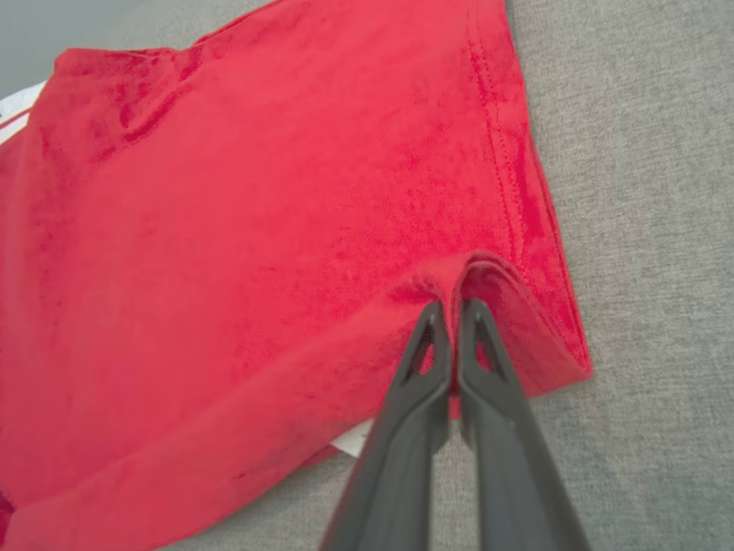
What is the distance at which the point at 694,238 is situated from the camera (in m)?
0.13

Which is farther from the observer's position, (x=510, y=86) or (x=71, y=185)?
(x=71, y=185)

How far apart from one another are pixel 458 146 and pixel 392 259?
52mm

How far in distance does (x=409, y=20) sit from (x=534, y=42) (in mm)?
64

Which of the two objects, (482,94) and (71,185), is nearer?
(482,94)

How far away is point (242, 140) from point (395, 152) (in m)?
0.09

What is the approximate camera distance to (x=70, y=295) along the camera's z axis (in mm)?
267

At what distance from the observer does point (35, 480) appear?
234mm

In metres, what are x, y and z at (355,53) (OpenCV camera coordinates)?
(-0.005, -0.107, 0.225)

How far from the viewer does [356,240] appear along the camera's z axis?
18.9 cm

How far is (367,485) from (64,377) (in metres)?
0.24

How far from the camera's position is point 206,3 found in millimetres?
331

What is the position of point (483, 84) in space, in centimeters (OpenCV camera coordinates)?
(4.7, -7.6, 18.0)

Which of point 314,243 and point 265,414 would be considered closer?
point 265,414

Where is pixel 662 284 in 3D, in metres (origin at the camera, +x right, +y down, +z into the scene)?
(0.092, 0.003, 0.132)

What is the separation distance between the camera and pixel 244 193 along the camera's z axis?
0.750 feet

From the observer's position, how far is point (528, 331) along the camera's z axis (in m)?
0.13

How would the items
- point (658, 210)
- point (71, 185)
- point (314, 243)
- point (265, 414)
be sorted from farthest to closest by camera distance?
point (71, 185)
point (314, 243)
point (265, 414)
point (658, 210)

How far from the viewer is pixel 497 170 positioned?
0.544 feet

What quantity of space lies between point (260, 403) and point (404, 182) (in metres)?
0.10

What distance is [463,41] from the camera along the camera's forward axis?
0.627ft

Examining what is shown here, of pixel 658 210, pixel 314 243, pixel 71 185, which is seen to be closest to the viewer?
pixel 658 210

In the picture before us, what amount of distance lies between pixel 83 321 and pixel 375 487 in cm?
24.0
